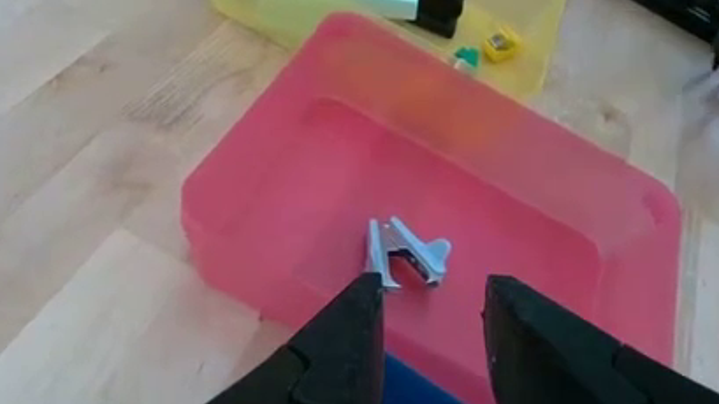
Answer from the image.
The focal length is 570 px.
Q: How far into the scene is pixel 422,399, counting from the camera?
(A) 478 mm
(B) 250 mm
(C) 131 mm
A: (B) 250 mm
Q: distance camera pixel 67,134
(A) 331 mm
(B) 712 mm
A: (A) 331 mm
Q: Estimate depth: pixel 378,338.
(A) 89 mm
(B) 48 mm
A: (A) 89 mm
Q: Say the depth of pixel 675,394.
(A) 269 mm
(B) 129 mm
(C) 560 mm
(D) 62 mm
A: (D) 62 mm
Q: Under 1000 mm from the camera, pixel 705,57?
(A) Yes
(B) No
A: (A) Yes
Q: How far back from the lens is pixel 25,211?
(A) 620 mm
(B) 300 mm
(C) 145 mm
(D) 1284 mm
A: (B) 300 mm
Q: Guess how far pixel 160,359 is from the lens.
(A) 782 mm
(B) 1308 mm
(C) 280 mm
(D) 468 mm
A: (C) 280 mm
